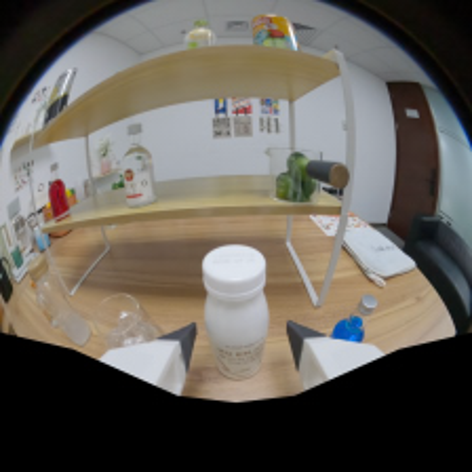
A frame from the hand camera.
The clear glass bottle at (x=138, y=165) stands 252 millimeters high.
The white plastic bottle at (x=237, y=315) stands 152 millimeters high.
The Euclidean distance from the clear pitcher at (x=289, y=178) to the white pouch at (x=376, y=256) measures 315 millimeters.
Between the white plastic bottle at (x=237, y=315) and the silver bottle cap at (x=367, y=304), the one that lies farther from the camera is the silver bottle cap.
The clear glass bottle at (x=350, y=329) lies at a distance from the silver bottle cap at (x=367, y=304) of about 36 millimeters.
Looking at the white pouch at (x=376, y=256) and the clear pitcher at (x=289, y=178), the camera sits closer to the clear pitcher.
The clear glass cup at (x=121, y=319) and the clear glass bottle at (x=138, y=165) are 186 millimeters apart.
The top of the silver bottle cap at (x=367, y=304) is 101 millimeters above the table.
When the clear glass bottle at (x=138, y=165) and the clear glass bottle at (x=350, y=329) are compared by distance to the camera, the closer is the clear glass bottle at (x=350, y=329).
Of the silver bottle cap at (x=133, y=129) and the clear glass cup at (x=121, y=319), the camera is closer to the silver bottle cap.
